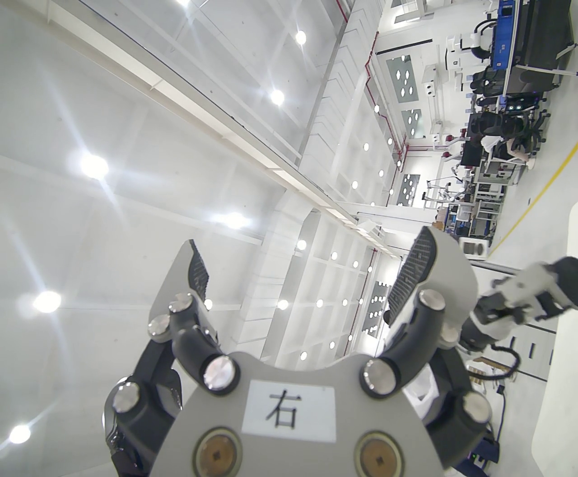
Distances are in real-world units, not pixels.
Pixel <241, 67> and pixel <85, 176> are 4.29 m apart.
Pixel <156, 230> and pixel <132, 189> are 0.94 m apart.
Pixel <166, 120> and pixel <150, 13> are 2.07 m apart.
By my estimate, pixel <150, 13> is 3.85 m from the camera.
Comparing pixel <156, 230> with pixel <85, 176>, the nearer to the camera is pixel <85, 176>.
